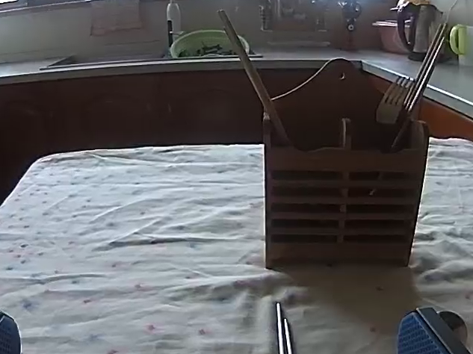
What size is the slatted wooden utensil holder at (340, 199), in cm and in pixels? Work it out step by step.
True size ≈ 19.1 cm
Edges: (345, 60), (347, 262)
Size in the image = sqrt((347 - 345)^2 + (262 - 60)^2) = 202 px
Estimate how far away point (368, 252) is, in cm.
41.0
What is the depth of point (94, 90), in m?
1.55
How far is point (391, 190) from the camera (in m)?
0.39
